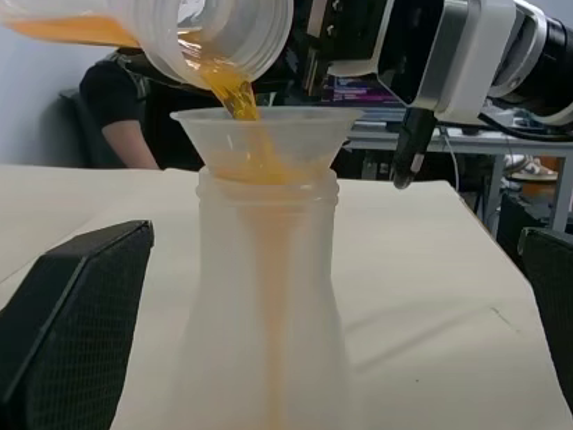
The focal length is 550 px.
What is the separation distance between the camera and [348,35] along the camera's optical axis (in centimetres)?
20.0

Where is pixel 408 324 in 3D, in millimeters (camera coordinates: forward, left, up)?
(397, -88, -80)

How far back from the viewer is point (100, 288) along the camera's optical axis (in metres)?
0.075

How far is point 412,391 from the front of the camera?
0.317 metres

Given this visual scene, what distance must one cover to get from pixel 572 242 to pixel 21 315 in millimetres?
80

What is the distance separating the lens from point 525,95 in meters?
0.312

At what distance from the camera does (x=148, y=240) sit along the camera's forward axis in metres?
0.099

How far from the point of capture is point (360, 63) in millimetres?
216

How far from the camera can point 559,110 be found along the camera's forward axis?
0.327 metres

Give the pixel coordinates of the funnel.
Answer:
[263,138]

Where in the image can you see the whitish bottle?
(266,376)

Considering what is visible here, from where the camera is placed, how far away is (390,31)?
217 millimetres

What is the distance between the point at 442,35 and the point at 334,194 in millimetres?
95

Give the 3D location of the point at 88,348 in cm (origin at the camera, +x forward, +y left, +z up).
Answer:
(7.1, 2.6, -1.7)
